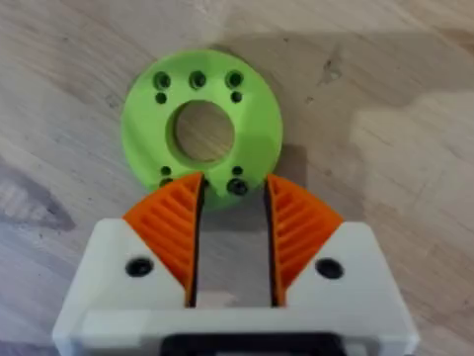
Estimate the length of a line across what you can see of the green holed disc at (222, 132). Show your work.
Real span ~ 8.7 cm
Endpoints: (125, 100), (280, 152)
Apparent span = sqrt((280 - 125)**2 + (152 - 100)**2) = 163 px
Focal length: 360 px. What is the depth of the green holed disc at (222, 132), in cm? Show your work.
Depth = focal length * real span / apparent span = 360 * 8.7 / 163 = 19.2 cm
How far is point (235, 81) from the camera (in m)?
0.19
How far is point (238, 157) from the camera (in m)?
0.19
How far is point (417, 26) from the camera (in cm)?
20.0
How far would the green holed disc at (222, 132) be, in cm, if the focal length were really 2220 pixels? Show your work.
Depth = focal length * real span / apparent span = 2220 * 8.7 / 163 = 118.5 cm
